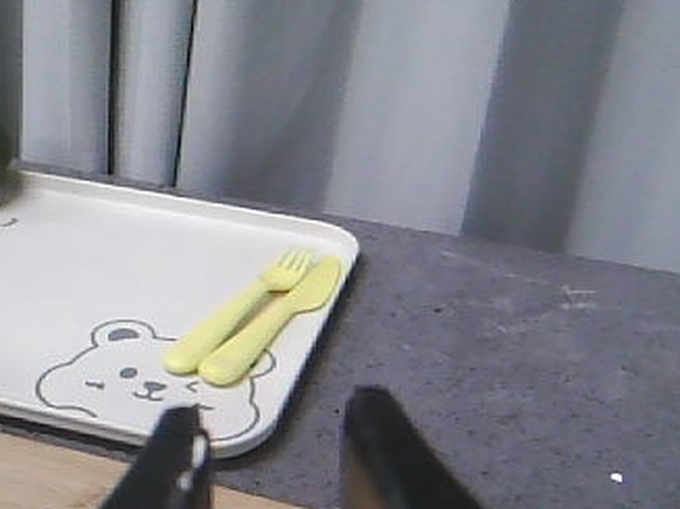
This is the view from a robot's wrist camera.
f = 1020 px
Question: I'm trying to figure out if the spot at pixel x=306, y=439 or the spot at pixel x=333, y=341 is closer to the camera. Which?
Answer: the spot at pixel x=306, y=439

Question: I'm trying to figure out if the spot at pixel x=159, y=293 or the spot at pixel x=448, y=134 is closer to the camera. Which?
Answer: the spot at pixel x=159, y=293

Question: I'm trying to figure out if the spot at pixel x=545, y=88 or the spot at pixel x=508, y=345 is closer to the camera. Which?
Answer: the spot at pixel x=508, y=345

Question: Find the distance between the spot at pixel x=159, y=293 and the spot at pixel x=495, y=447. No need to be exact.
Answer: 22 cm

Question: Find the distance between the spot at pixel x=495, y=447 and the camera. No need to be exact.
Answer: 51 cm

